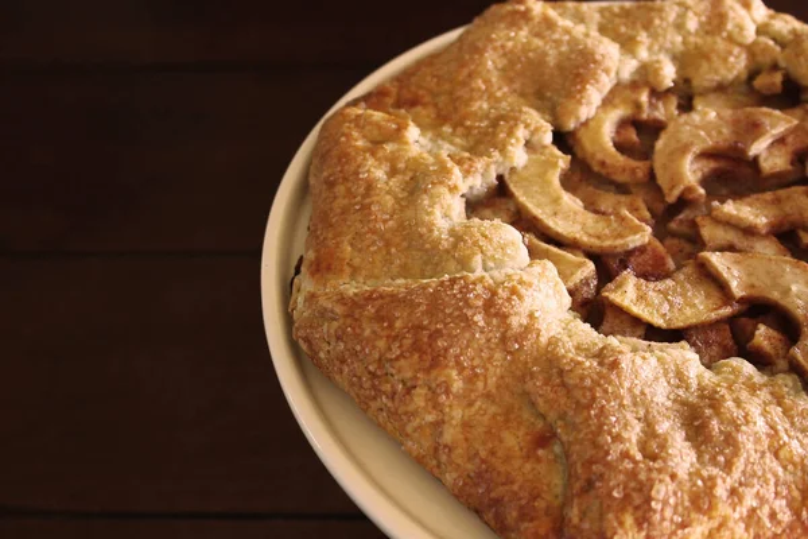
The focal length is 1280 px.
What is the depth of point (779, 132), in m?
0.534
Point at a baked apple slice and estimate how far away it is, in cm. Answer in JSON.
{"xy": [568, 208], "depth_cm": 51.0}
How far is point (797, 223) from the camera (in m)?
0.514
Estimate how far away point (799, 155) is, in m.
0.538
